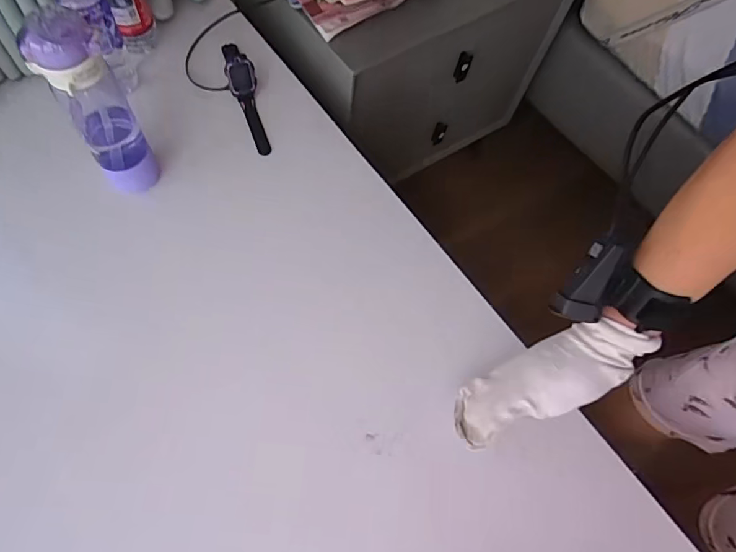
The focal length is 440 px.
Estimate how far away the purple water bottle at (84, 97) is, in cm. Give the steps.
Opposite edges: (33, 11), (157, 182)
Physical span ≈ 24.7 cm
Apparent span = √((157 - 33)² + (182 - 11)²) = 211 px
Distance from the camera = focal length × physical span / apparent span = 440 × 24.7 / 211 = 51.5 cm
